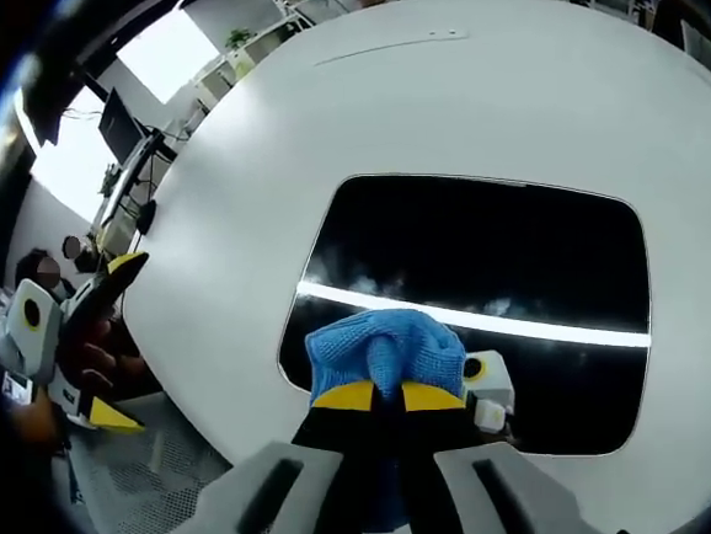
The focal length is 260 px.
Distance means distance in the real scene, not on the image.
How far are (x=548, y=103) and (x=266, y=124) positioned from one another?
0.37m

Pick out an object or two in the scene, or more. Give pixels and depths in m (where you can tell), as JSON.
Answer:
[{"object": "mirror", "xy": [481, 255]}, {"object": "blue cleaning cloth", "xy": [381, 343], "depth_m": 0.108}]

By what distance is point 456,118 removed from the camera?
7.37 inches

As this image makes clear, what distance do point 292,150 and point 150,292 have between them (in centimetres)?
30.7

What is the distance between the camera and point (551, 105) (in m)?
0.15

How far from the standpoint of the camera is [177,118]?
10.017ft

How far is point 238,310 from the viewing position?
20.6 centimetres

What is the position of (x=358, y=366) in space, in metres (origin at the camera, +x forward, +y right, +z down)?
(0.113, 0.001, 0.045)

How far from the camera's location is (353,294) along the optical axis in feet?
0.52

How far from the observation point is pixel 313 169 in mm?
234

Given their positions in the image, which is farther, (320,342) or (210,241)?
(210,241)

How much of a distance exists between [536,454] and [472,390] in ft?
0.19

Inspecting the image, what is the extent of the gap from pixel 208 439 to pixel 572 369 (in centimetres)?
28.2

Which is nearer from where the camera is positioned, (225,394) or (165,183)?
(225,394)

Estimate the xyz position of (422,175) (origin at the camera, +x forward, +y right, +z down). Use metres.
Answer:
(0.172, 0.047, -0.066)

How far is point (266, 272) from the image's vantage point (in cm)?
20.7

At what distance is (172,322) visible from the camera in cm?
25.1

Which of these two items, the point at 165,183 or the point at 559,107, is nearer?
the point at 559,107
